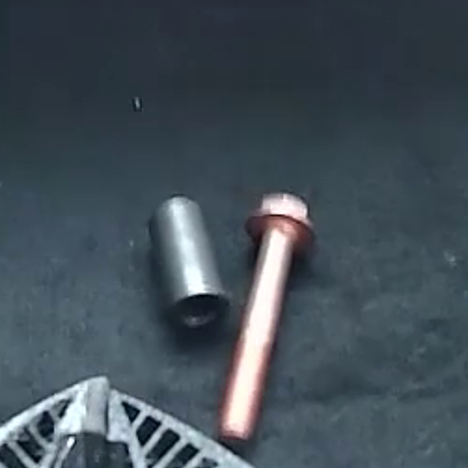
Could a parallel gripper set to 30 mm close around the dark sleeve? yes
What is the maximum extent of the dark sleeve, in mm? Probably 39 mm.
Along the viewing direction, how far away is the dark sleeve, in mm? Approximately 234 mm.
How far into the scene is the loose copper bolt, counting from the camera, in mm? The loose copper bolt sits about 234 mm away.
